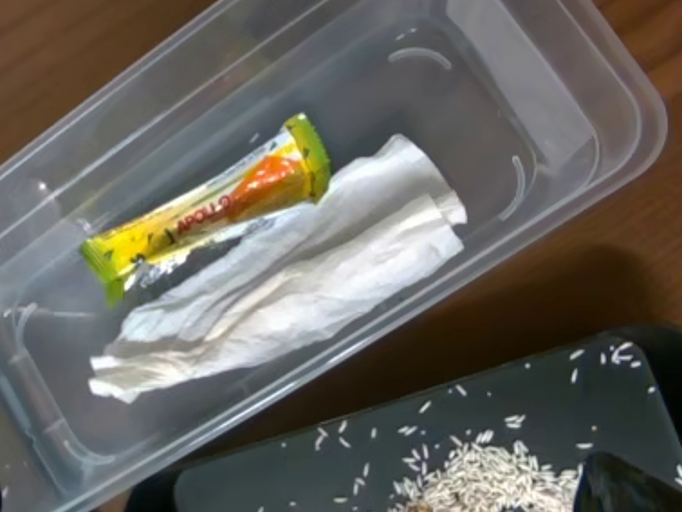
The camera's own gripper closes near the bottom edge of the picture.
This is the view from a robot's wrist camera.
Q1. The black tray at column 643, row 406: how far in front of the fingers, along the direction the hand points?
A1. 153 millimeters

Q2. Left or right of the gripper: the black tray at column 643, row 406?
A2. right

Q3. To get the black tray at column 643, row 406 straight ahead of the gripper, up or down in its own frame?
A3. down

